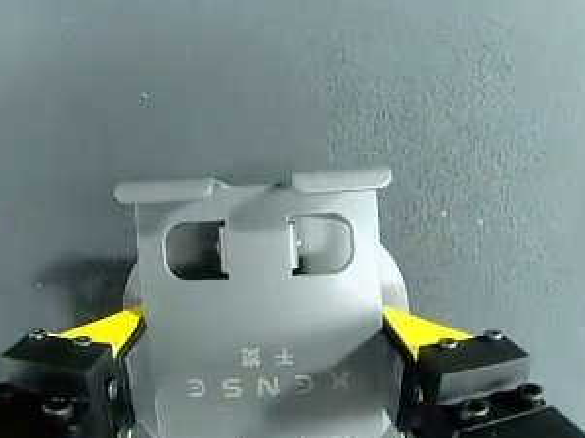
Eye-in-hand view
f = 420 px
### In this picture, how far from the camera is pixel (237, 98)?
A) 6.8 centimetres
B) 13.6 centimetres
B)

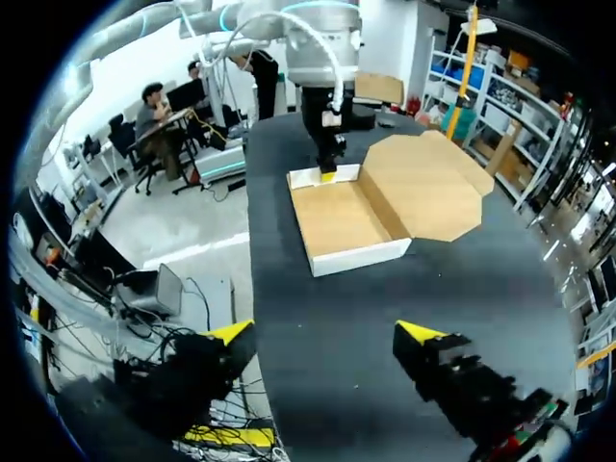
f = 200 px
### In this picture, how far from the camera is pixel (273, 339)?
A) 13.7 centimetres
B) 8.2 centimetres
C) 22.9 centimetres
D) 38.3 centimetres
C)

